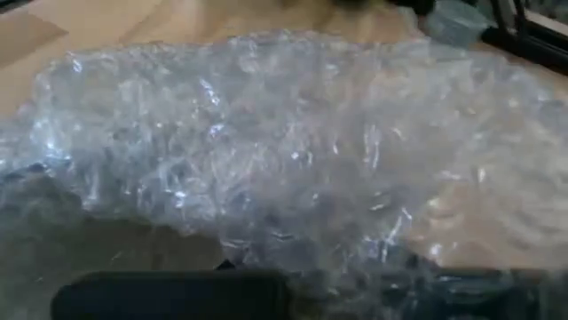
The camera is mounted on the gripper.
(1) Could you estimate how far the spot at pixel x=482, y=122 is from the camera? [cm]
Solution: 29.0 cm
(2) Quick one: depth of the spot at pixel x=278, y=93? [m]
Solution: 0.249 m
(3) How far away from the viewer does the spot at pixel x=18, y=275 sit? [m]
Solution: 0.136 m
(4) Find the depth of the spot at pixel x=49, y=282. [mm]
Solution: 140 mm
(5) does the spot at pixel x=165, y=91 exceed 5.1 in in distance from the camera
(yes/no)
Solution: Yes
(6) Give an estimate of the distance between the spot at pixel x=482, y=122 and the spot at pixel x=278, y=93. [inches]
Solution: 8.3 in
